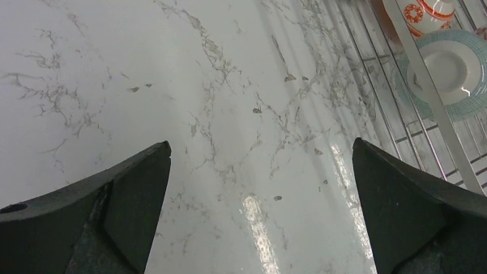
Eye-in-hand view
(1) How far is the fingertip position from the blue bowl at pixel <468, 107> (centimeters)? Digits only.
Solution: 29.7
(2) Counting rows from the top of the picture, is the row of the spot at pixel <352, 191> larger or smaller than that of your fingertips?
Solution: larger
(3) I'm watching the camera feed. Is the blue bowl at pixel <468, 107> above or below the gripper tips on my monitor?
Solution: above
